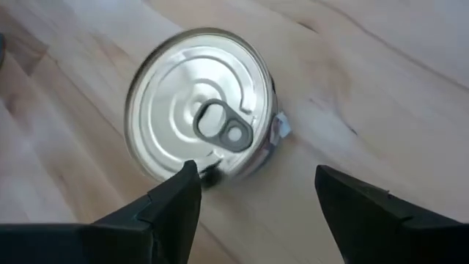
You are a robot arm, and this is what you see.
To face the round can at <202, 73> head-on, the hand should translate 0.03 metres left and 0.04 metres up.
